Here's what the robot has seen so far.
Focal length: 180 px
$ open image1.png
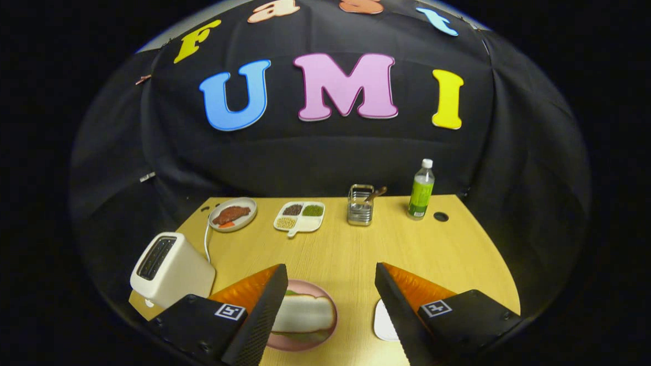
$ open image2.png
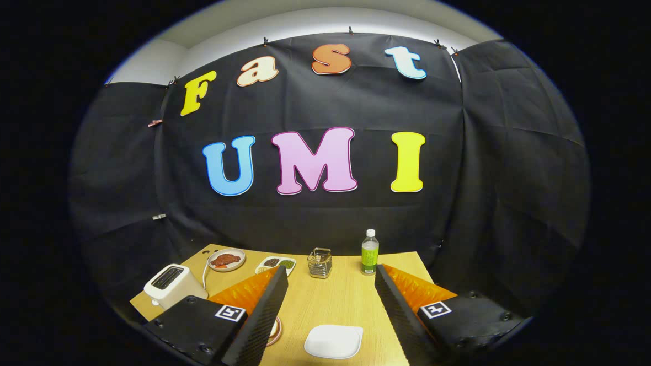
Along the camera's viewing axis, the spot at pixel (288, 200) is 32.4 inches out.
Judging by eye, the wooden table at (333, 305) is 17.1 inches from the camera.
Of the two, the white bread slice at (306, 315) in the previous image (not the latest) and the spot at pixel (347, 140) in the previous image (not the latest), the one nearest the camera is the white bread slice at (306, 315) in the previous image (not the latest).
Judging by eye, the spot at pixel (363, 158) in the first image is 26.7 inches from the camera.
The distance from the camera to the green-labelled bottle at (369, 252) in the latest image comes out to 22.0 inches.
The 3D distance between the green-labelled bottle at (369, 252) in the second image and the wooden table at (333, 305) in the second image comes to 9.5 inches.
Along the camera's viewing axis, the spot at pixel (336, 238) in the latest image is 32.6 inches out.
